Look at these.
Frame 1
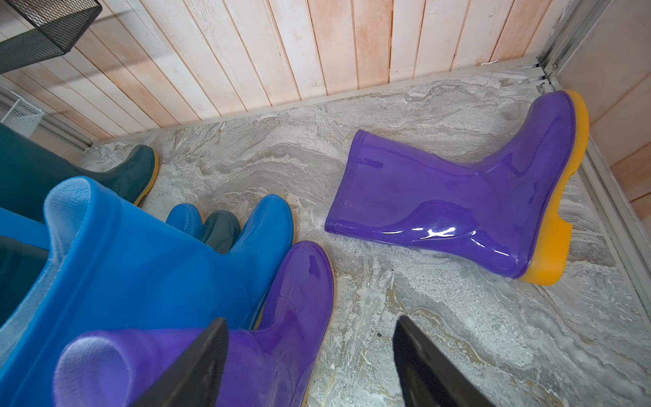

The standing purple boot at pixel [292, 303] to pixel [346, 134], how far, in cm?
30.1 centimetres.
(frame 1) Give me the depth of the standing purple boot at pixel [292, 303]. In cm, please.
29.6 centimetres.
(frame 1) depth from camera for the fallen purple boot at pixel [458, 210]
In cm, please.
28.6 centimetres.
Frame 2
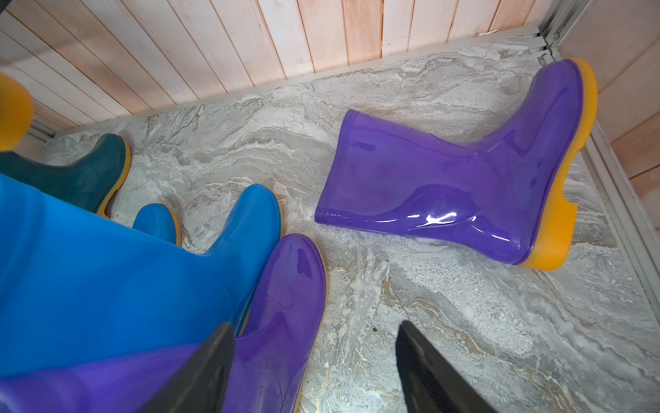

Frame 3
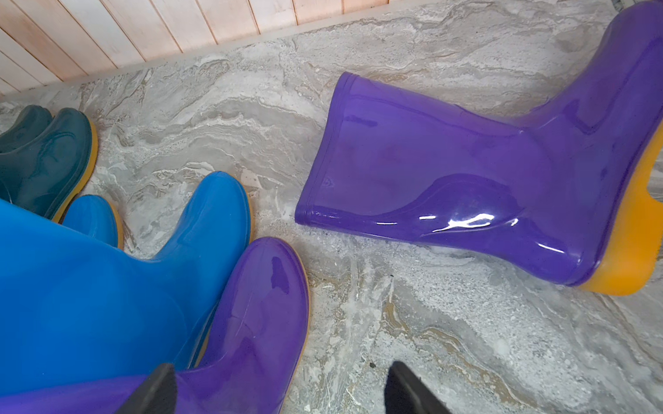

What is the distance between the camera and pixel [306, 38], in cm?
42.8 centimetres.
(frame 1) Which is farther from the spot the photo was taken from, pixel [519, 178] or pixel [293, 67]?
Pixel [293, 67].
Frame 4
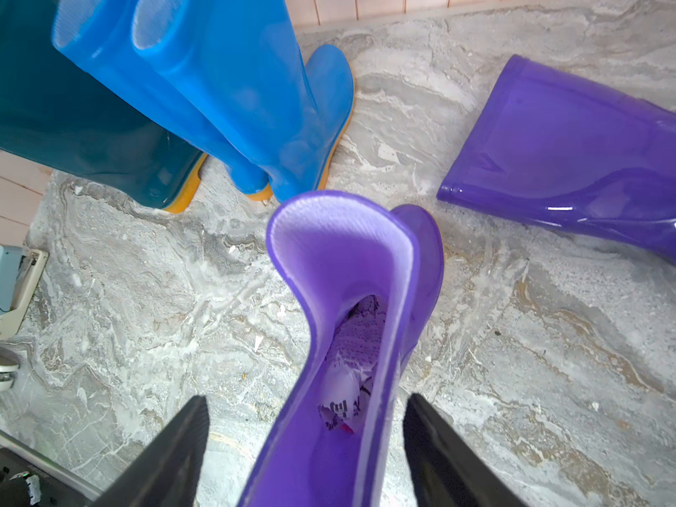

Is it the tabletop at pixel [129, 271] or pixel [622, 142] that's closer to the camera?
Pixel [622, 142].
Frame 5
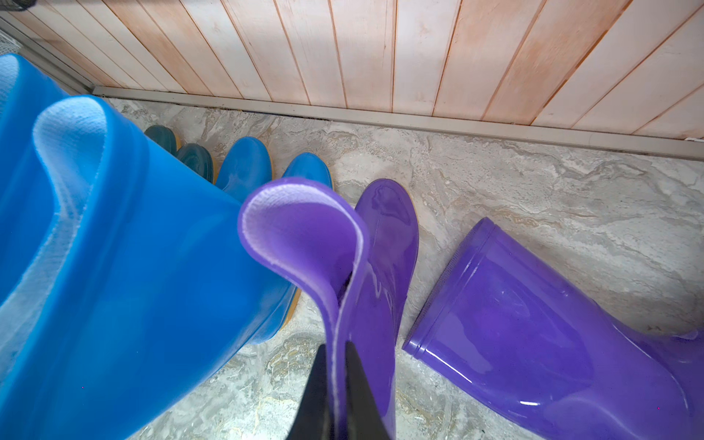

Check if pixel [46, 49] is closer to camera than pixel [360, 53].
No.
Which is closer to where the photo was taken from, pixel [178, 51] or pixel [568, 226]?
Pixel [568, 226].
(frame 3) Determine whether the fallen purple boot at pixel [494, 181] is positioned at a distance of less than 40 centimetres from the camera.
Yes.
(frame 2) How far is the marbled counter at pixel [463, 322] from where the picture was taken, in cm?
27.4 centimetres.
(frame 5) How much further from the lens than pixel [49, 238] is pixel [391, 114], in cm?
29.5 centimetres.
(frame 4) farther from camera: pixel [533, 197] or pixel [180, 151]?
Pixel [180, 151].
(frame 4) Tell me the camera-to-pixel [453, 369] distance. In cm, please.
31.7 centimetres.
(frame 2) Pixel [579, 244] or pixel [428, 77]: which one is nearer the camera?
Pixel [579, 244].
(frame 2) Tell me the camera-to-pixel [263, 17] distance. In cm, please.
39.7 centimetres.
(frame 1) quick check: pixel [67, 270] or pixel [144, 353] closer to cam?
Pixel [144, 353].
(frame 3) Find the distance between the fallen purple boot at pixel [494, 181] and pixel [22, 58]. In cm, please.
75.7 centimetres.
